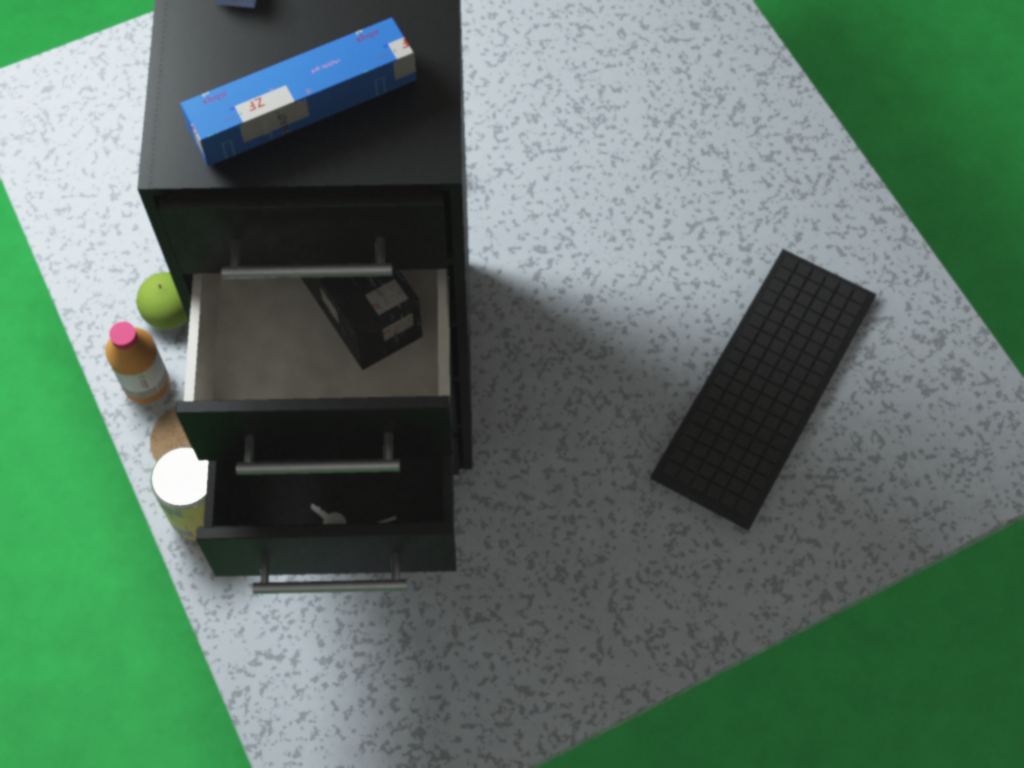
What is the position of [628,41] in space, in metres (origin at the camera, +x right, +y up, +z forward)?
(0.159, 0.468, 2.068)

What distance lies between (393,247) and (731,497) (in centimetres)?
63.4

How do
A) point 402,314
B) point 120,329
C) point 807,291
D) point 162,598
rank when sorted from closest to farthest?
point 402,314, point 120,329, point 807,291, point 162,598

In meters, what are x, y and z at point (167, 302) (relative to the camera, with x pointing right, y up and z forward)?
(-0.414, 0.098, 1.818)

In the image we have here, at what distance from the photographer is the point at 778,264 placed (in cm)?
190.3

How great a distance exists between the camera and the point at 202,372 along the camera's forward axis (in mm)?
1368

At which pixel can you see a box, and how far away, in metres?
(299, 91), 1.230 metres

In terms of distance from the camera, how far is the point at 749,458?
1786 mm

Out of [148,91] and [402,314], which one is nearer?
[148,91]

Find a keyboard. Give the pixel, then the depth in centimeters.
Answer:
(763,389), 182.8 centimeters

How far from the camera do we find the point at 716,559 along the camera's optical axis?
1.749 meters

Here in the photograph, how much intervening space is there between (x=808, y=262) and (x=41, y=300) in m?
1.357

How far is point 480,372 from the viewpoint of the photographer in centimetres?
185.0

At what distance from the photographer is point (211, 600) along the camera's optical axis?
172.3cm

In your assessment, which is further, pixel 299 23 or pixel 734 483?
pixel 734 483

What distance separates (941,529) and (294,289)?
32.14 inches

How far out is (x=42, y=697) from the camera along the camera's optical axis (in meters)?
2.290

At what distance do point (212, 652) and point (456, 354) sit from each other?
44.9 cm

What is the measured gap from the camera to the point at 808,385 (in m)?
1.831
